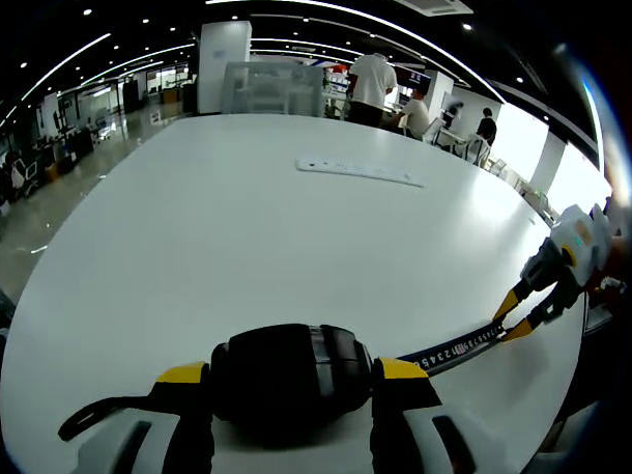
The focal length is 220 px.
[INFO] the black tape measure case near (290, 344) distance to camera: 7.7 centimetres
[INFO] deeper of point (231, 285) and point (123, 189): point (123, 189)
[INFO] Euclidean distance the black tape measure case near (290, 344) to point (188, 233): 20.4 centimetres
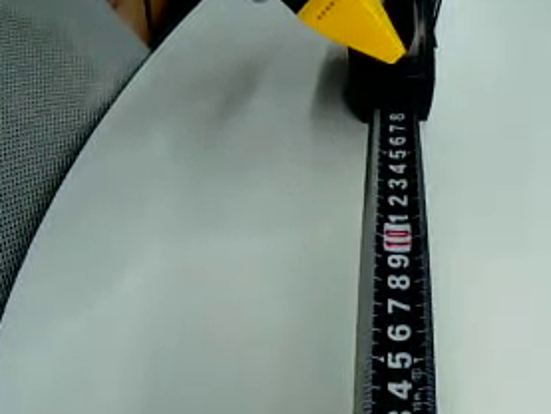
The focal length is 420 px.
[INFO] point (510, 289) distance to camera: 14.1 centimetres
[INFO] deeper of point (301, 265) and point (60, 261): point (60, 261)
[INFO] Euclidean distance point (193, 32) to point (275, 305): 31.4 centimetres
